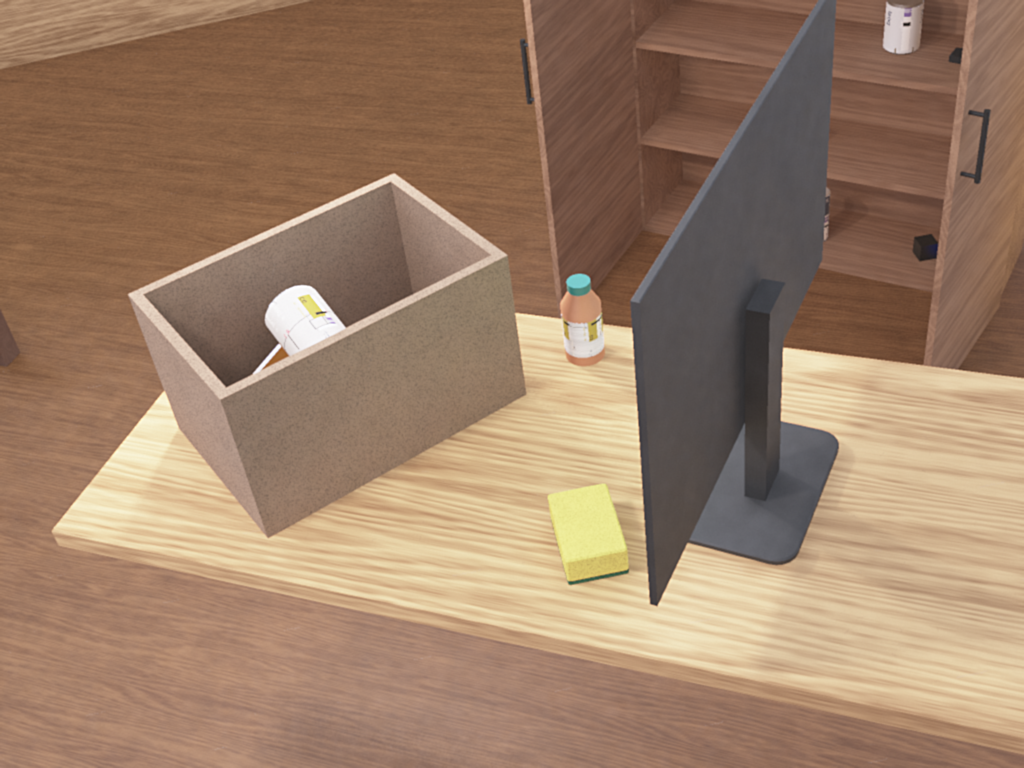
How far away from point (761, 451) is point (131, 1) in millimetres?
3598

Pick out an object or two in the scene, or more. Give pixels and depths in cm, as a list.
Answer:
- monitor (737, 333): 130.3 cm
- bottle (582, 322): 165.6 cm

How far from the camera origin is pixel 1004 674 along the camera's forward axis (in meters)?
1.27

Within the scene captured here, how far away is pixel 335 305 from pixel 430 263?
144 millimetres

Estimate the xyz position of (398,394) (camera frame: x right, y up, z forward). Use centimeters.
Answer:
(-13.5, -1.3, 153.9)

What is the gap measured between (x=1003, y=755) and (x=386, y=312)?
1.26 m

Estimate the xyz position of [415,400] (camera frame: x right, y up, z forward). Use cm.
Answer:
(-11.6, -2.0, 156.0)

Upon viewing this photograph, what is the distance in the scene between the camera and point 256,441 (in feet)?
4.74

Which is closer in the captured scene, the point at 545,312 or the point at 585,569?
the point at 585,569

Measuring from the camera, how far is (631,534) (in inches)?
57.86

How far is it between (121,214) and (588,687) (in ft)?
6.79

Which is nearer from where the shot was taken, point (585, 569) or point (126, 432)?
point (585, 569)

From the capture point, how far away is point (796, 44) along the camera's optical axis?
1.29 meters

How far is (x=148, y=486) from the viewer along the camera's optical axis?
5.317ft

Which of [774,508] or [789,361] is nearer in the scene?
[774,508]

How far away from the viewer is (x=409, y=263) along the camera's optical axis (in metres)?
1.77

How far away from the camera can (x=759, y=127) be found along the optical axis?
3.995 ft

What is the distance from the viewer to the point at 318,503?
1.55 meters
